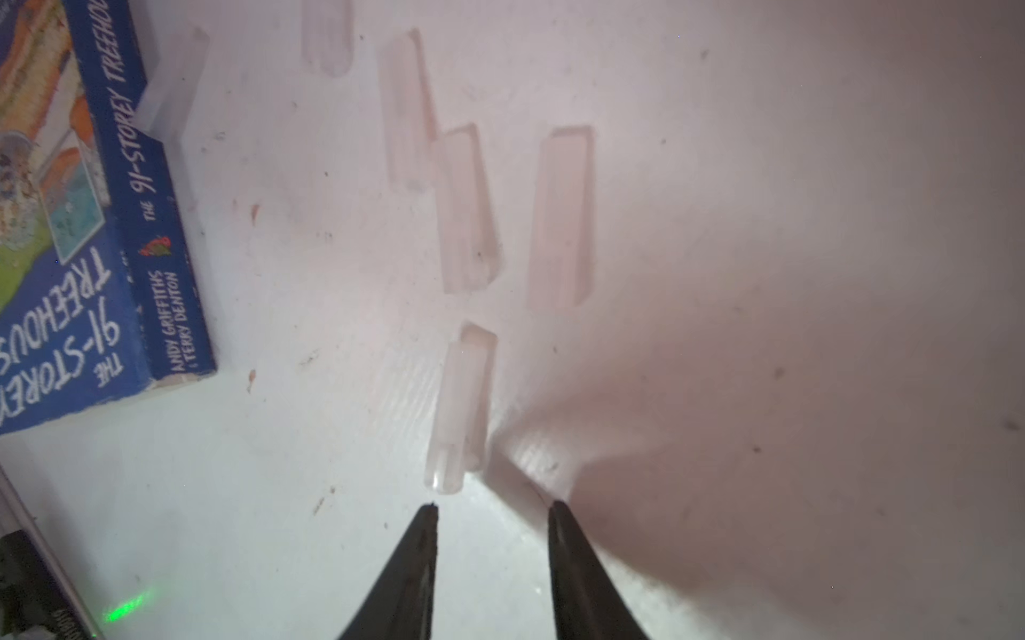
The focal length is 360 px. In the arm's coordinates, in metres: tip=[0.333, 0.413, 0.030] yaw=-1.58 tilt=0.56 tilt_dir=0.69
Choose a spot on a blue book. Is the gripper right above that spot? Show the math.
Blue book: pixel (104, 336)
Spot straight below the gripper: (515, 495)
Offset right in the image: about -0.169 m
Offset up in the image: about 0.040 m
Image right, in the arm's axes = (cos(yaw), sin(yaw)) = (cos(-1.58), sin(-1.58)) = (-0.009, -1.000)
Image up, in the arm's axes = (-sin(yaw), cos(yaw)) = (1.000, -0.009)
Move = offset right * image right + offset up * image up = -0.169 * (-0.009, -1.000) + 0.040 * (1.000, -0.009) = (0.042, 0.169) m
Target = tip + move = (0.333, 0.413) + (0.042, 0.169) = (0.375, 0.582) m
Distance to move = sqrt(0.042^2 + 0.169^2) = 0.174 m
Lined up (within 0.02 m)? 0.174 >= 0.02, so no
